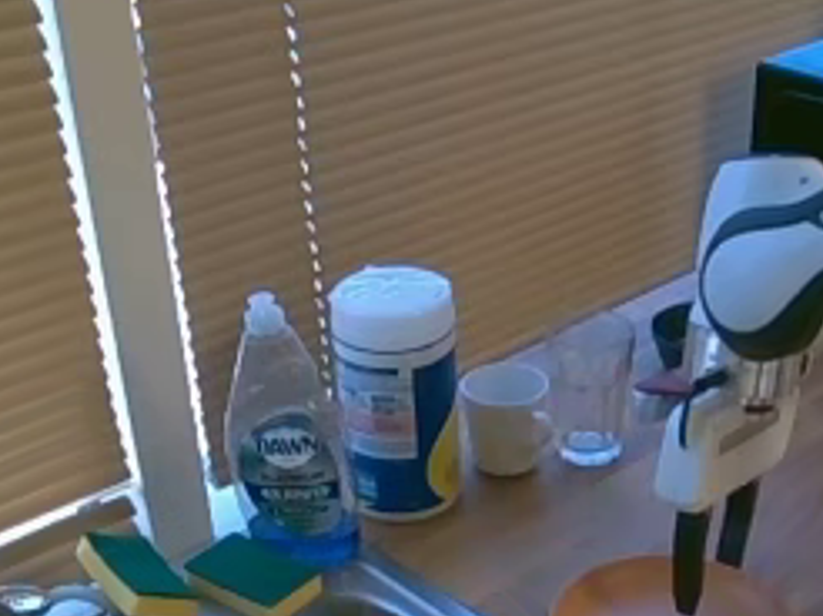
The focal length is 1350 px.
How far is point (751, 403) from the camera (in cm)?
101.7
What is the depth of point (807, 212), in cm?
84.0
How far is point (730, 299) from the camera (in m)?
0.872
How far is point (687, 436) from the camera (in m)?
0.968
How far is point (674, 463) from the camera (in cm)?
97.3
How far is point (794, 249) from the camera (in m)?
0.846
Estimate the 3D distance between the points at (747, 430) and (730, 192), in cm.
18.6
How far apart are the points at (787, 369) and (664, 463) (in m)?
0.122
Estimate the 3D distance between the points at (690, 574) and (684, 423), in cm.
13.9
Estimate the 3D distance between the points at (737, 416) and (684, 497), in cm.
8.2
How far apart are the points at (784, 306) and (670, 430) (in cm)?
15.5
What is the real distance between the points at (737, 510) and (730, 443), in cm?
11.1
